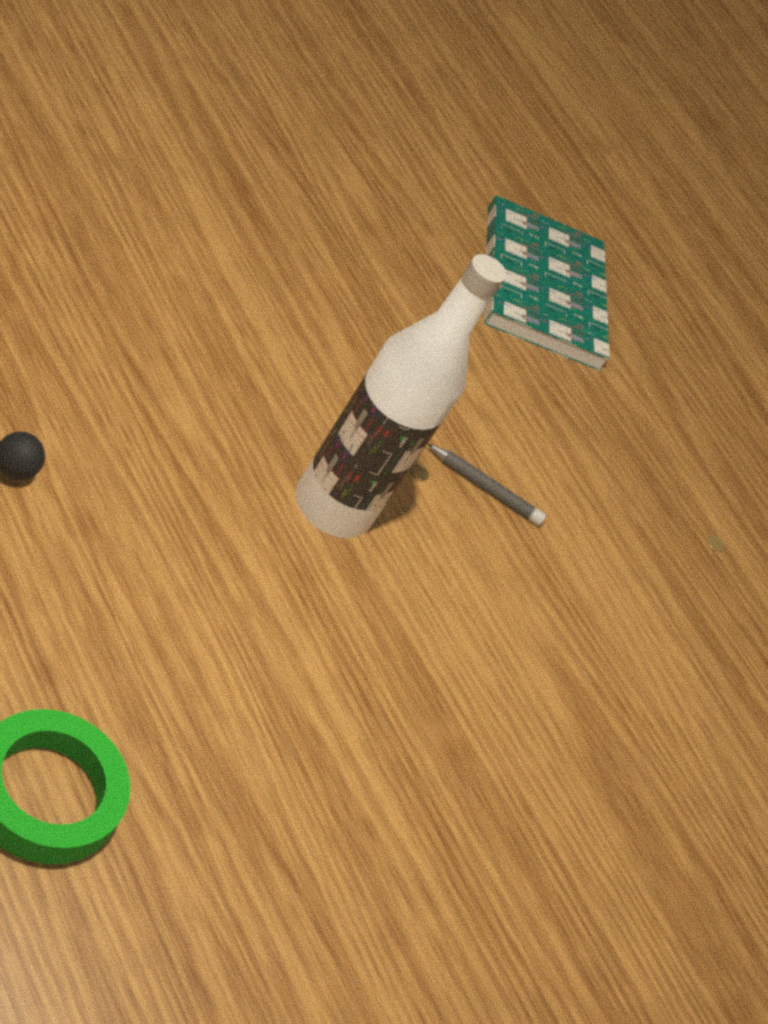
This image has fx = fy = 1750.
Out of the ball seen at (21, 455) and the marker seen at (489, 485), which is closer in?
ball
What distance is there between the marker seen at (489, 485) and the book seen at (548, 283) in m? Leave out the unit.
0.34
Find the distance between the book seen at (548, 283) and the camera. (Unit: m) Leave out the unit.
1.90
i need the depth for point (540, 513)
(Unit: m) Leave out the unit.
1.66
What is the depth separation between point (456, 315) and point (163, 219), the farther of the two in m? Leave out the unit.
0.33
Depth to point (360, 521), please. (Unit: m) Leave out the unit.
1.54
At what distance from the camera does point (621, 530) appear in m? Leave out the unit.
1.72
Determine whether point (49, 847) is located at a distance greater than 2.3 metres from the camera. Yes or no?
no
